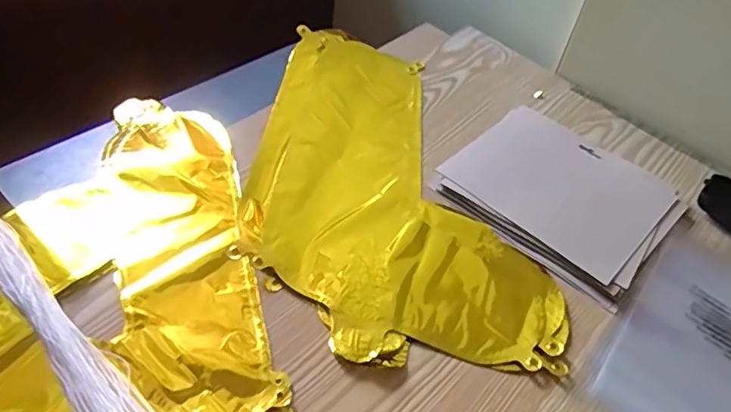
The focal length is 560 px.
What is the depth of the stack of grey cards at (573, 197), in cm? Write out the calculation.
Edges: (445, 160), (629, 286)
True size ≈ 22.4 cm
Apparent size = √((629 - 445)² + (286 - 160)²) = 223 px
Distance from the camera = focal length · true size / apparent size = 560 · 22.4 / 223 = 56.3 cm
